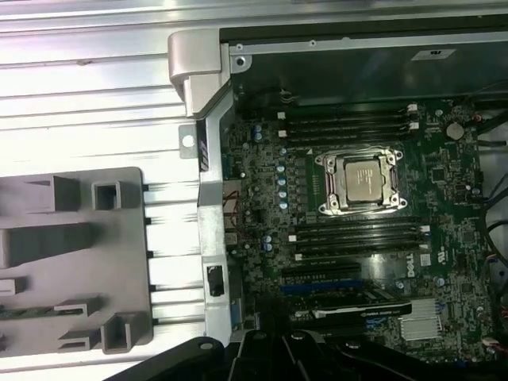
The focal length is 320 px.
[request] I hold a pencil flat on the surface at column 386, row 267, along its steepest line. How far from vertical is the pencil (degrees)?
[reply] 89
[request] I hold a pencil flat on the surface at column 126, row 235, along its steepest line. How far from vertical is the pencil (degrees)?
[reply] 87
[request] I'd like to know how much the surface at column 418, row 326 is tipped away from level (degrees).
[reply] 3
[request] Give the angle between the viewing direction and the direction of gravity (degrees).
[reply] 3
